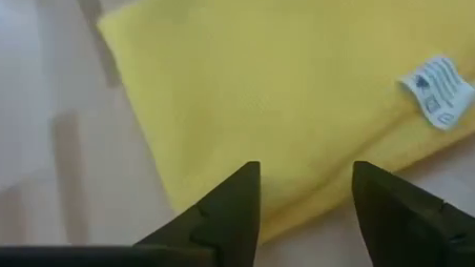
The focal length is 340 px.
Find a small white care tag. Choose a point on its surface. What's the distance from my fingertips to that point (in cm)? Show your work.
Where the fingertips would meet: pixel (307, 173), depth ≈ 10.9 cm
Small white care tag: pixel (439, 89), depth ≈ 12.1 cm
Forward = object depth − fingertip depth = 12.1 − 10.9 = 1.2 cm
Right of the fingertips ≈ 4.8 cm
Down from the fingertips ≈ -2.7 cm
Total distance = √(forward² + right² + down²) = √(1.2² + 4.8² + (-2.7)²) = 5.6 cm
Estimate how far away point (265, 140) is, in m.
0.126
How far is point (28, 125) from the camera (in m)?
0.181
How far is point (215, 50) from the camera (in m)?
0.147
